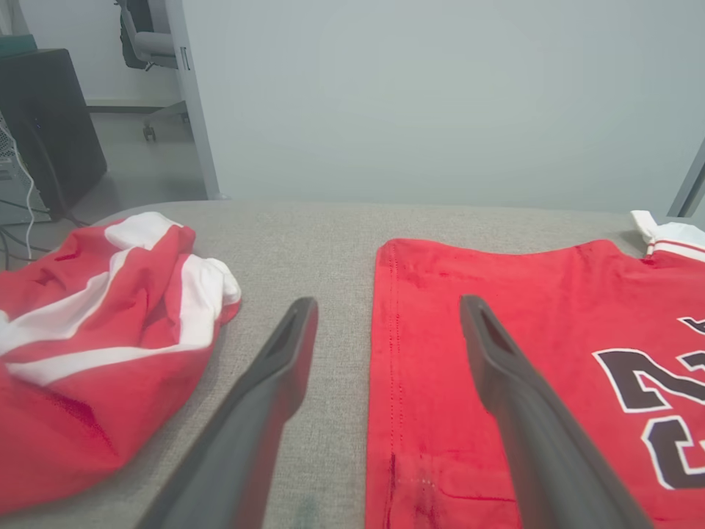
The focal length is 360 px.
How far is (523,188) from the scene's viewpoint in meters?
0.711

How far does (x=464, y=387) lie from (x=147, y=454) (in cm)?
16.4

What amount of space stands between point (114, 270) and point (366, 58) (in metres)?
0.551

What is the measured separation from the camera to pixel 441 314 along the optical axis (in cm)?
24.2

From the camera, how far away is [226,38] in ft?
2.060

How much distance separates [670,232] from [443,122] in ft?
1.448

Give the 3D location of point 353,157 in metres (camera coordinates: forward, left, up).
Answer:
(0.715, -0.004, 0.206)

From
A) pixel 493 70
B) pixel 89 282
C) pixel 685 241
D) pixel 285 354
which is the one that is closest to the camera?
pixel 285 354

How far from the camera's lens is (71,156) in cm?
119.4

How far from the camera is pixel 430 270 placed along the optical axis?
283 mm

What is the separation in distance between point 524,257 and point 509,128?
0.458m

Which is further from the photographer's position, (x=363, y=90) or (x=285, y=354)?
(x=363, y=90)

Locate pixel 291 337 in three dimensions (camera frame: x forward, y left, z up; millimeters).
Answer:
(90, 15, -18)

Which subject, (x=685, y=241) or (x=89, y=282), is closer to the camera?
(x=89, y=282)

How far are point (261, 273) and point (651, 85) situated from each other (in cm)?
74.7

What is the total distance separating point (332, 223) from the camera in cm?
37.7

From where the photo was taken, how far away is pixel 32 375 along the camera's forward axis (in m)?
0.166

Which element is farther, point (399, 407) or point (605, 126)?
point (605, 126)

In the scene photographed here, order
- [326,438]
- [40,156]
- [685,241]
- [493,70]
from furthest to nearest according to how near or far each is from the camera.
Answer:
[40,156], [493,70], [685,241], [326,438]

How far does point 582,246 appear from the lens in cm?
29.0

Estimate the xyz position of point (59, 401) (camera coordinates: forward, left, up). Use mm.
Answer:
(167, 129, -61)

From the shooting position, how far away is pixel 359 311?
0.254m
